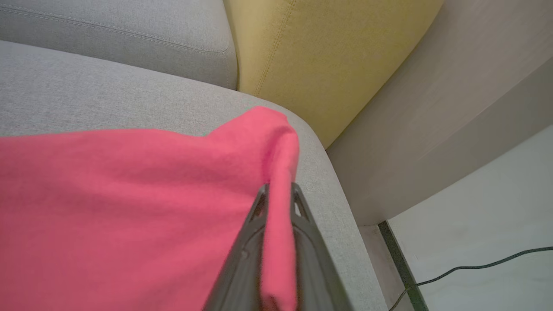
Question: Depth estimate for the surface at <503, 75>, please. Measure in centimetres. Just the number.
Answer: 31.6

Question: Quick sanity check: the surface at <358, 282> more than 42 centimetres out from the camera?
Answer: no

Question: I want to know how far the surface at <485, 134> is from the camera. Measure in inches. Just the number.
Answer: 15.6

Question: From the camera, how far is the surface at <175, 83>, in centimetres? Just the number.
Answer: 29.7

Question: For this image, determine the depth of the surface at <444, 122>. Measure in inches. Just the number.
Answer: 15.5

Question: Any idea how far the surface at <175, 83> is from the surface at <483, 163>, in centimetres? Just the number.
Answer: 70.3

